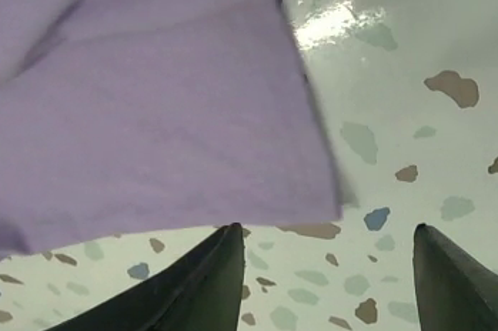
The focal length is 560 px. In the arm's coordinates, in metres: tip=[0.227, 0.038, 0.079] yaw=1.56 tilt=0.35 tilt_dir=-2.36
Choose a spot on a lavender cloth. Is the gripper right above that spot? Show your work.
Lavender cloth: at (84, 74)
Spot straight below the gripper: (379, 103)
Error right in the picture ≈ -0.125 m
Error up in the picture ≈ -0.003 m
Picture right, in the arm's axes = (cos(yaw), sin(yaw)) = (cos(1.56), sin(1.56)) = (0.011, 1.000)
Picture up, in the arm's axes = (-sin(yaw), cos(yaw)) = (-1.000, 0.011)
Move = error right · picture right + error up · picture up = -0.125 · (0.011, 1.000) + (-0.003) · (-1.000, 0.011) = (0.002, -0.125) m
Target = tip + move = (0.227, 0.038) + (0.002, -0.125) = (0.229, -0.087) m
Length of the move = √(0.002² + (-0.125)²) = 0.125 m
Lined up (within 0.02 m)? 0.125 ≥ 0.02, so no
